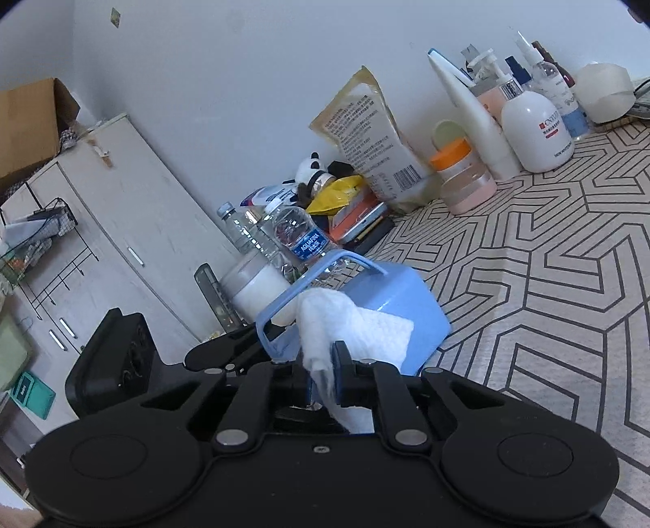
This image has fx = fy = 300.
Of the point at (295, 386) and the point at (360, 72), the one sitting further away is the point at (360, 72).
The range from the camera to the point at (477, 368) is 14.3 centimeters.
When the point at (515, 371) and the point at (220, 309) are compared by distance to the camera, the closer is the point at (515, 371).
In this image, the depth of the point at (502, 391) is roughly 12.1 centimeters.
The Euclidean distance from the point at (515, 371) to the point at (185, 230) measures 110.0 centimeters.
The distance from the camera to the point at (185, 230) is 102.0 centimeters.
